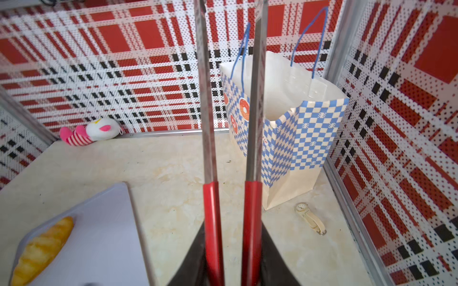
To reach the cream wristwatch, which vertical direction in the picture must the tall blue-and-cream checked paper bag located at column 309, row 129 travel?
Down
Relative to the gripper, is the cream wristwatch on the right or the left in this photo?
Right
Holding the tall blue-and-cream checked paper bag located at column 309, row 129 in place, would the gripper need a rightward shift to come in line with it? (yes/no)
Yes
